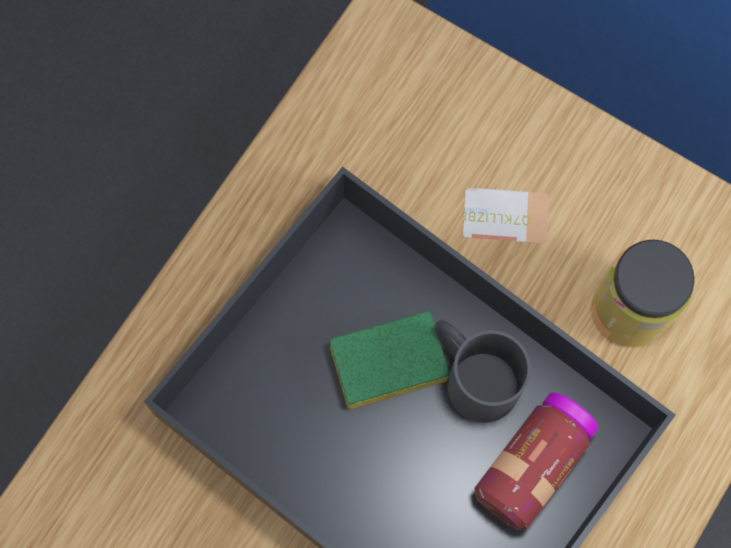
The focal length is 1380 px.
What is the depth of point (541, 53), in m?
1.820
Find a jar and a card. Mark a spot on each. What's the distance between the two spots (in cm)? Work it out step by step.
Jar: at (536, 461), depth ≈ 129.2 cm
Card: at (505, 215), depth ≈ 142.6 cm
Gap in the image plane ≈ 23.6 cm
Depth gap = 142.6 − 129.2 = 13.4 cm
Total distance = √(gap in the image plane² + depth gap²) = √(23.6² + 13.4²) = 27.1 cm
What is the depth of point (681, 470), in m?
1.356
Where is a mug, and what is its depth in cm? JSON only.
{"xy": [485, 372], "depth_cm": 137.3}
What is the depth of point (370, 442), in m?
1.358
